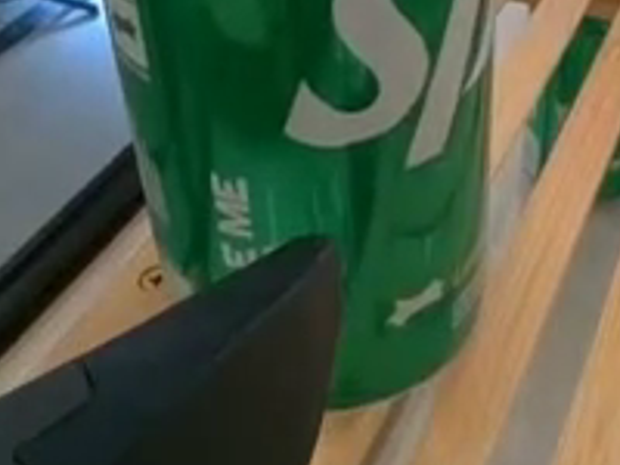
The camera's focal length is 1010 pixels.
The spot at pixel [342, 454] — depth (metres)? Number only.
0.206
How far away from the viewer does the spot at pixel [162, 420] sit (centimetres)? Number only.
7.3
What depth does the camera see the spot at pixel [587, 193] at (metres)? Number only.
0.256
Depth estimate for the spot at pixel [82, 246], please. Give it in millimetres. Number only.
498
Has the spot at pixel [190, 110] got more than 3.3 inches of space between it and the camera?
yes
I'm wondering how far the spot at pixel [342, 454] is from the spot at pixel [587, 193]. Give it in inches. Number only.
3.8
